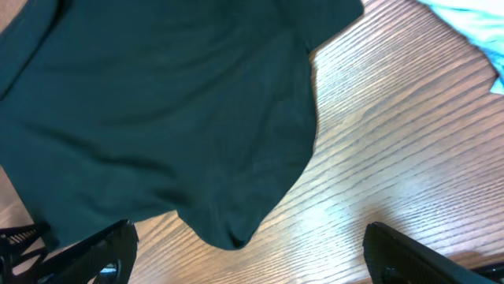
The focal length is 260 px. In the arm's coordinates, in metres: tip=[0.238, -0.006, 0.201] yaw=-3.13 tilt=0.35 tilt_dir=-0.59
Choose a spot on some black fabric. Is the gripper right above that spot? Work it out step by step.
Black fabric: pixel (158, 118)
Where the gripper would land: (303, 130)
Gap right in the image ≈ -0.194 m
Gap up in the image ≈ 0.004 m
Image right, in the arm's axes = (cos(yaw), sin(yaw)) = (cos(-3.13), sin(-3.13)) = (-1.000, -0.012)
Image up, in the arm's axes = (-sin(yaw), cos(yaw)) = (0.012, -1.000)
Move = gap right × image right + gap up × image up = -0.194 × (-1.000, -0.012) + 0.004 × (0.012, -1.000) = (0.194, -0.002) m
Target = tip + move = (0.238, -0.006) + (0.194, -0.002) = (0.432, -0.008) m
Distance to move = √(0.194² + (-0.002)²) = 0.194 m
Lined up (within 0.02 m)? 0.194 ≥ 0.02, so no
